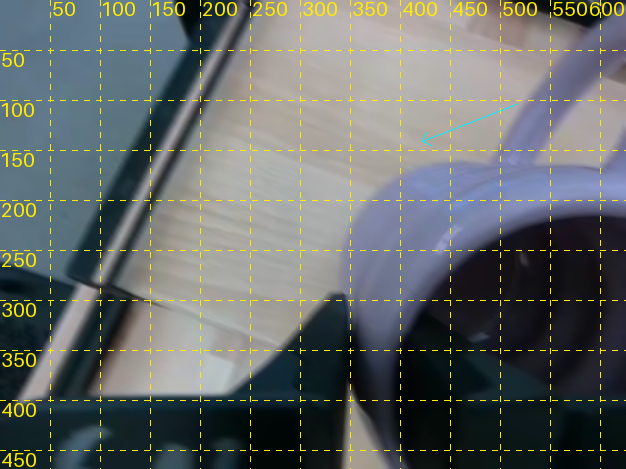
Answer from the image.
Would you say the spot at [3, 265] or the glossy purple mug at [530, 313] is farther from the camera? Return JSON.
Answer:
{"estimate": "spot at [3, 265]"}
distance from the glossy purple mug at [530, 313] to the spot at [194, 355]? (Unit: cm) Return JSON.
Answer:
{"estimate_cm": 26}
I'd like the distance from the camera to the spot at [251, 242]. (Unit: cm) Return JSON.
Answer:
{"estimate_cm": 19}
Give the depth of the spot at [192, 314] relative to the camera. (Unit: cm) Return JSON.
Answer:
{"estimate_cm": 19}
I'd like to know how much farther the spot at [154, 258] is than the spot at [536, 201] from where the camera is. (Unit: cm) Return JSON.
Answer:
{"estimate_cm": 10}
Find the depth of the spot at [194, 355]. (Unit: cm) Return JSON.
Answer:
{"estimate_cm": 33}
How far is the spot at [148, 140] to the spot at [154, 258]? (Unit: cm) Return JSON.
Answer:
{"estimate_cm": 5}
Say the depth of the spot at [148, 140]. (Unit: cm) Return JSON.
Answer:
{"estimate_cm": 18}
